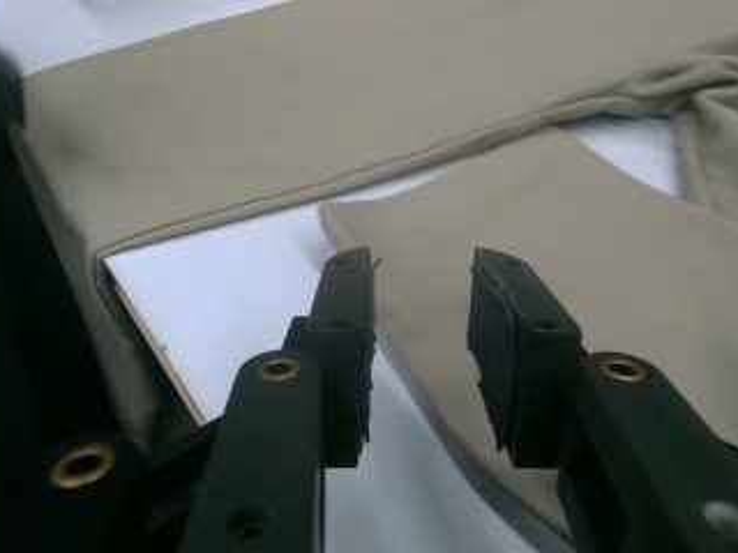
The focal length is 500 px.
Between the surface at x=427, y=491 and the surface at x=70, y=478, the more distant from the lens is the surface at x=427, y=491.
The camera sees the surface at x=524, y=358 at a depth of 0.073 m.
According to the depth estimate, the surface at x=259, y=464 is 0.054 m from the camera.
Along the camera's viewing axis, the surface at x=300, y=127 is 0.208 m out.
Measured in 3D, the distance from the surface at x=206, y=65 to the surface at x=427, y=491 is 0.223 m.
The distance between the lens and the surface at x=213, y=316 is 0.150 m.
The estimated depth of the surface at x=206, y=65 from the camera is 0.247 m.
